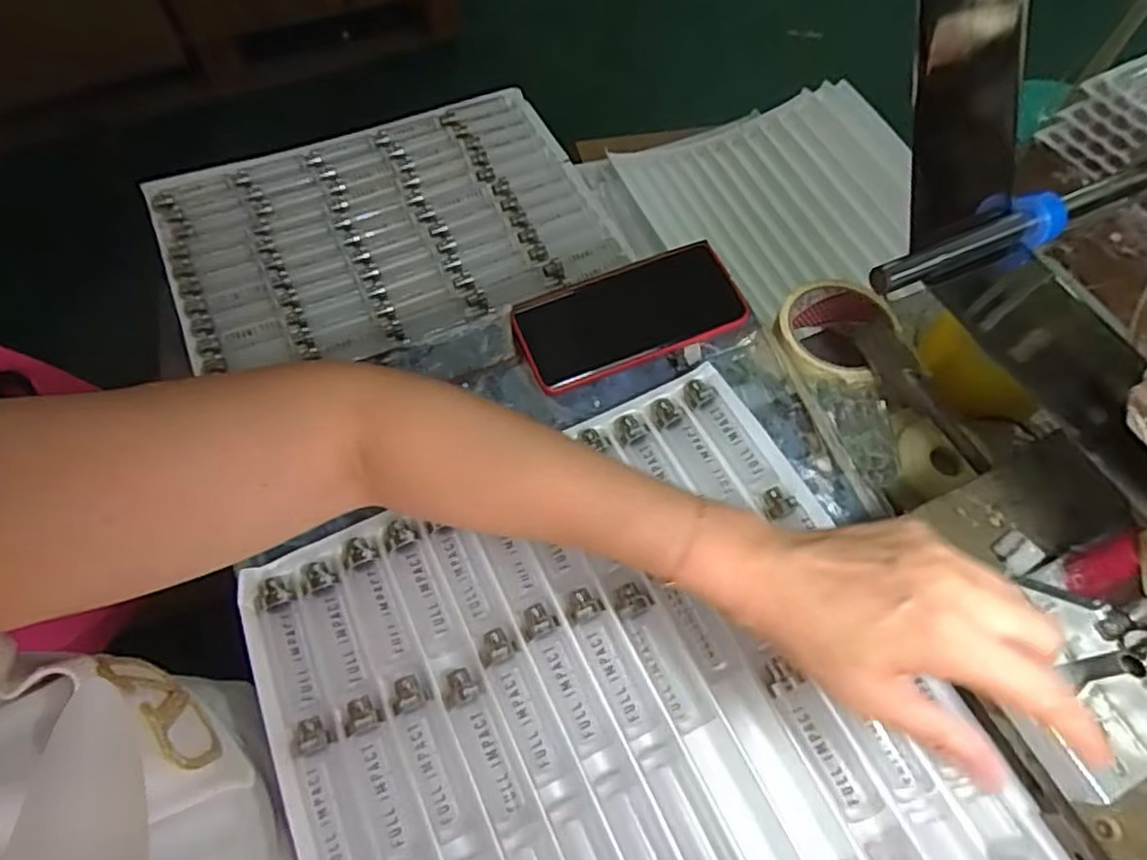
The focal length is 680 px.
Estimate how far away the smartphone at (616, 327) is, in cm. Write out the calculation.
Opposite edges: (522, 356), (734, 280)
True size parallel to the image plane ≈ 16.3 cm
Size in pixels = √((734 − 522)² + (356 − 280)²) = 225 px
Distance = focal length × true size / size in pixels = 680 × 16.3 / 225 = 49.3 cm
